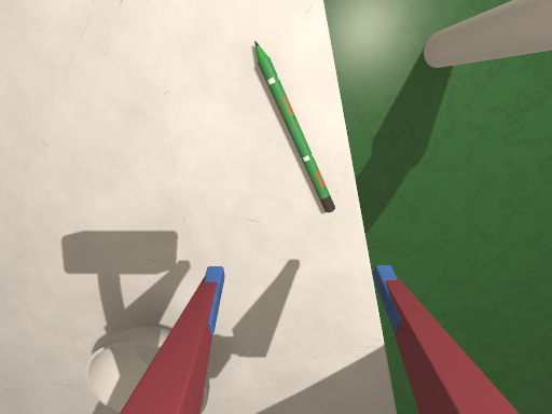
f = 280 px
**Out of the bowl @ column 126, row 366 and the pen @ column 293, row 127, which one is the farther away?
A: the pen B: the bowl**
B

**How far is the surface at column 140, row 273 from where the picture was taken?
A: 26.5 centimeters B: 48.8 centimeters**
A

**For this image, determine the depth of the surface at column 94, row 8.
A: 2.8 centimeters B: 5.2 centimeters C: 18.3 centimeters D: 9.8 centimeters**
C

**Please give distance of the bowl @ column 126, row 366 from the pen @ column 293, row 127.
A: 30.1 centimeters B: 17.4 centimeters**
A

**Need depth of the surface at column 550, row 356 from the camera.
A: 57.0 centimeters B: 113.4 centimeters**
B

**Okay, the surface at column 398, row 176 versus the surface at column 512, row 358: which one's closer to the camera?
A: the surface at column 398, row 176 B: the surface at column 512, row 358**
A

**what depth is the surface at column 475, row 121 at
A: 130.4 centimeters B: 81.8 centimeters**
B

